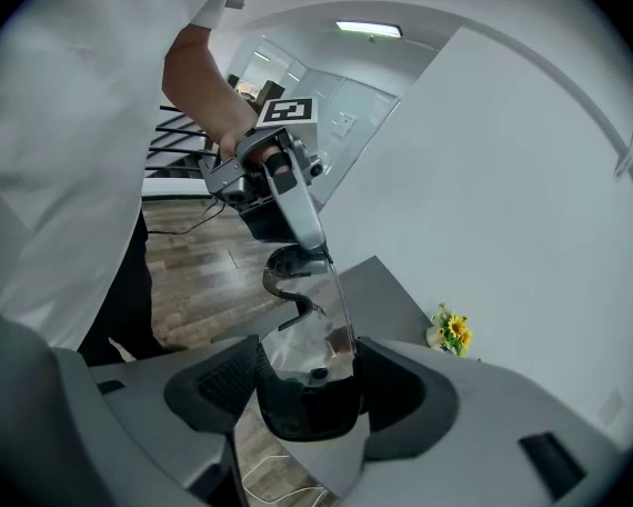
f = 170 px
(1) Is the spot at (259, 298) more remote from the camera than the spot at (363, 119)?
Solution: Nope.
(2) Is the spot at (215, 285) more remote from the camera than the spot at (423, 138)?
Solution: Yep.
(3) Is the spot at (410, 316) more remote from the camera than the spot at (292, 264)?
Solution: Yep.
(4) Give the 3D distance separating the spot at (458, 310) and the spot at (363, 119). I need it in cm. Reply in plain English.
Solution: I get 285.7cm.
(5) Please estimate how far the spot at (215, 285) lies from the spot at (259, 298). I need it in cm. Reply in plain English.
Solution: Roughly 30.5cm in a straight line.
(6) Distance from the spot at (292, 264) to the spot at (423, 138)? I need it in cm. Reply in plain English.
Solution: Best guess: 83.6cm.
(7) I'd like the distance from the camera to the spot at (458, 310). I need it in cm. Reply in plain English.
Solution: About 62.0cm from the camera.
